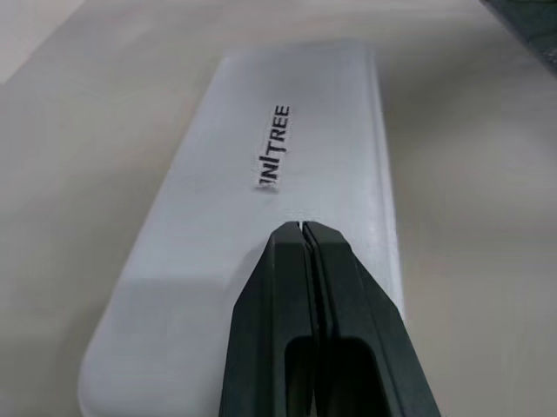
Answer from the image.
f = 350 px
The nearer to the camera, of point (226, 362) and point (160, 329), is point (226, 362).
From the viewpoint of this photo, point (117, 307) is 97 millimetres away.
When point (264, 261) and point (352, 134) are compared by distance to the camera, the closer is point (264, 261).
